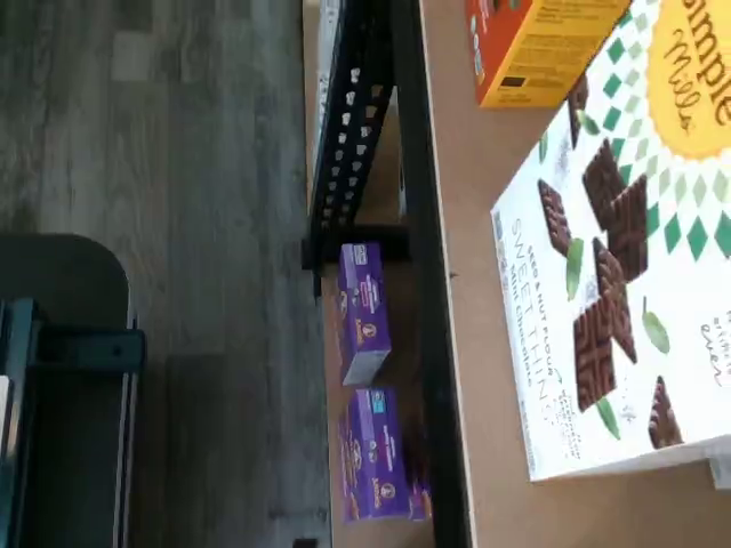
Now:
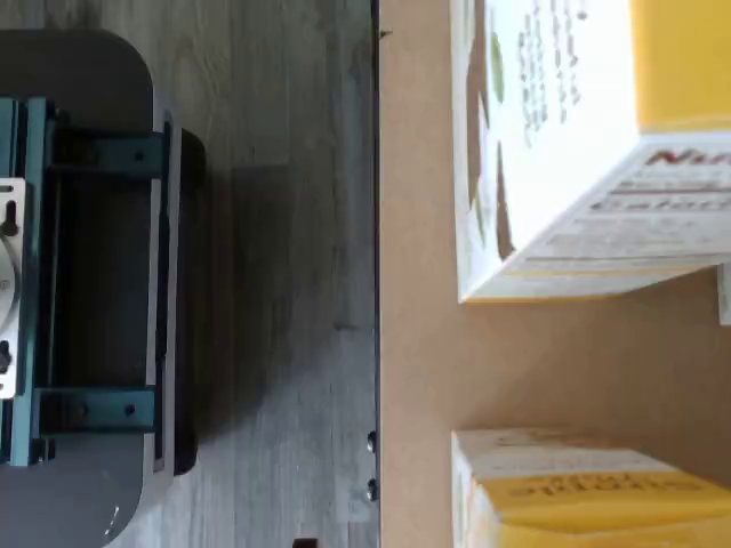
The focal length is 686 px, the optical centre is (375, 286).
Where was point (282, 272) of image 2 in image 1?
[215, 460]
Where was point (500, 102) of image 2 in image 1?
[664, 353]
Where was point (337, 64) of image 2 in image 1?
[270, 263]
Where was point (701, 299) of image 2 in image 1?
[702, 472]
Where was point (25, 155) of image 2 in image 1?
[8, 352]
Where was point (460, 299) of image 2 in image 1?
[538, 479]
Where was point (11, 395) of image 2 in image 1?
out of view
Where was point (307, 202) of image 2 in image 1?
[242, 389]
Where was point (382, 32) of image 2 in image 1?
[450, 274]
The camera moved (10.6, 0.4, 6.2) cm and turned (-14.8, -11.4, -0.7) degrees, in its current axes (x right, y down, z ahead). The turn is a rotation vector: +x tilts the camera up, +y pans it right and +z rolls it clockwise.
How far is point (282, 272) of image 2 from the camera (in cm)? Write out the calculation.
In image 1: (215, 460)
Lens distortion: small
With the camera's turn undone = (215, 460) rotated by (14.8, 11.4, 0.7) degrees = (357, 276)
Shift in x = 357 - 282 = 75 px
Pixels from centre = 357 - 375 = -18 px
Depth = (focal length * move right - pixels from centre * move ahead) / shift = (686 * 10.6 - (-18) * 6.2) / 75 = (7271.6 - (-111.6)) / 75 = 7383.2 / 75 = 98.4 cm
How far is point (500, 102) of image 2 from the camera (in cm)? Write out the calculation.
In image 1: (664, 353)
Lens distortion: small
With the camera's turn undone = (664, 353) rotated by (14.8, 11.4, 0.7) degrees = (846, 176)
Shift in x = 846 - 500 = 346 px
Pixels from centre = 846 - 375 = 471 px
Depth = (focal length * move right - pixels from centre * move ahead) / shift = (686 * 10.6 - 471 * 6.2) / 346 = (7271.6 - 2920.2) / 346 = 4351.4 / 346 = 12.6 cm
